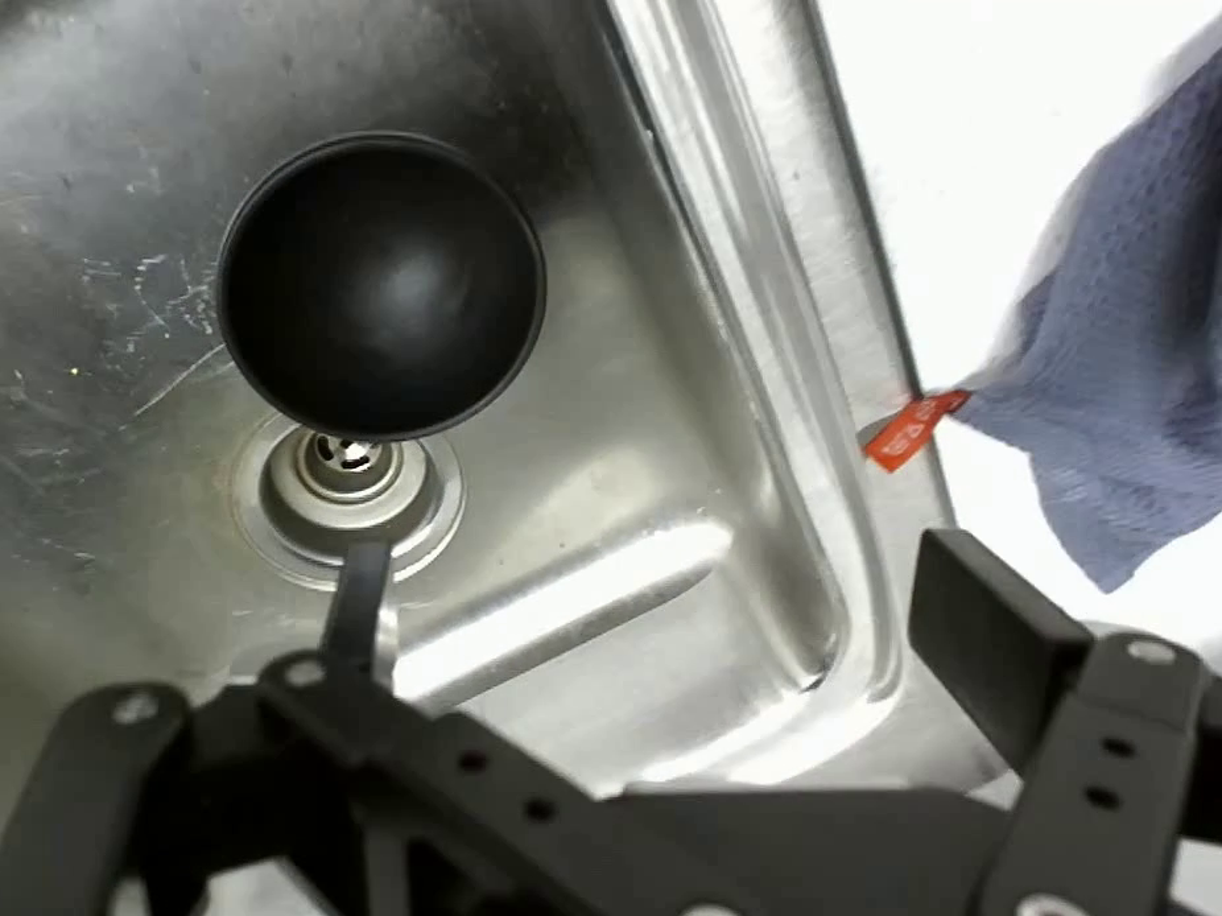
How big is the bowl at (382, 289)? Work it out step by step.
Real size ≈ 12.1 cm
Opposite edges: (258, 190), (500, 392)
Size in the image = √((500 − 258)² + (392 − 190)²) = 315 px
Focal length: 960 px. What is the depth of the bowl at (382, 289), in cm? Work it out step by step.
Distance from the camera = focal length × real size / size in the image = 960 × 12.1 / 315 = 36.9 cm
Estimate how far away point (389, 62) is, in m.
0.37
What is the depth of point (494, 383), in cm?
38.8
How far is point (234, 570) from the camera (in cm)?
49.6
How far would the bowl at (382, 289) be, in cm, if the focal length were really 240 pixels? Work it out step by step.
Distance from the camera = focal length × real size / size in the image = 240 × 12.1 / 315 = 9.2 cm
